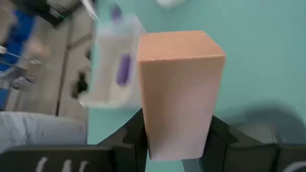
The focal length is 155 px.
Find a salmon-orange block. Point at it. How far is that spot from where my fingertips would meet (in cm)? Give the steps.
Where the fingertips would meet: at (169, 113), depth: about 10.9 cm
Salmon-orange block: at (179, 91), depth: about 5.9 cm
Forward = object depth - fingertip depth = 5.9 - 10.9 = -5.0 cm
Right of the fingertips: about -0.1 cm
Down from the fingertips: about -1.7 cm
Straight-line distance = sqrt(forward^2 + right^2 + down^2) = sqrt((-5.0)^2 + (-0.1)^2 + (-1.7)^2) = 5.3 cm
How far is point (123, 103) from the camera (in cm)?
27.4
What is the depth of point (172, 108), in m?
0.064
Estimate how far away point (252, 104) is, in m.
0.236
